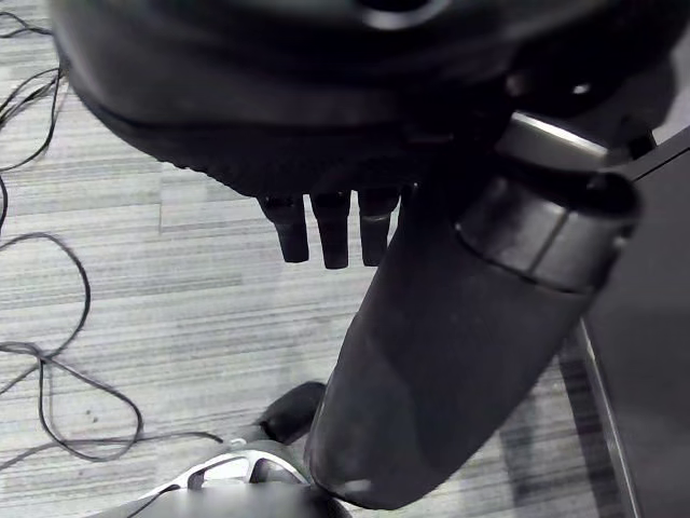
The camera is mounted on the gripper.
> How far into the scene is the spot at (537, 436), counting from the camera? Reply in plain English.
0.580 meters.
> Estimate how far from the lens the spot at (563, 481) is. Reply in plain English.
0.563 meters.
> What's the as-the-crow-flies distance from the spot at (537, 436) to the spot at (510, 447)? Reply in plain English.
Estimated: 0.055 meters.
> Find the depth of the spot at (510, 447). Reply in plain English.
It's 0.571 meters away.
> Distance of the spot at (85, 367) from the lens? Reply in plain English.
The depth is 0.542 meters.
